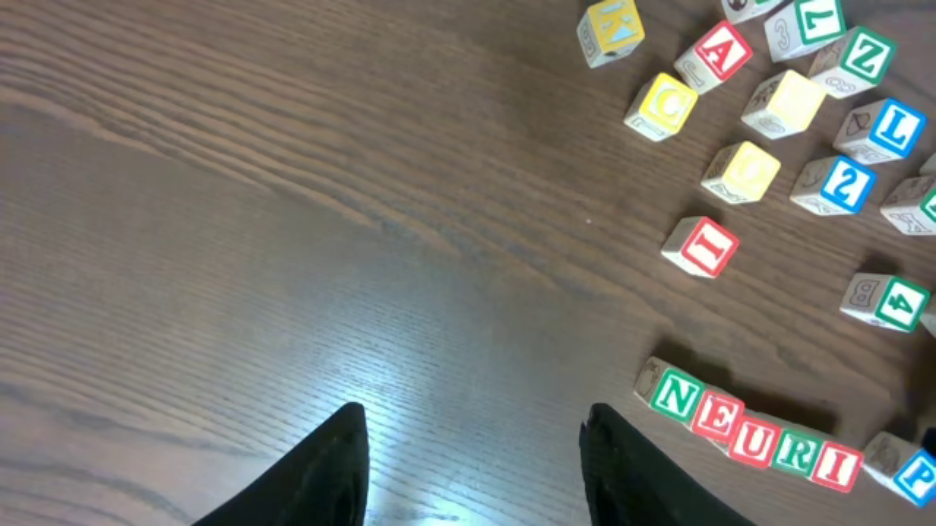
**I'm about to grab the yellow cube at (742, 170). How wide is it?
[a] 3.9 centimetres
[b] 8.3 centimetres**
[a]

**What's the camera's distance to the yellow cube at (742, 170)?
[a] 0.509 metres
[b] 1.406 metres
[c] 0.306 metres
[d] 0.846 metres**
[c]

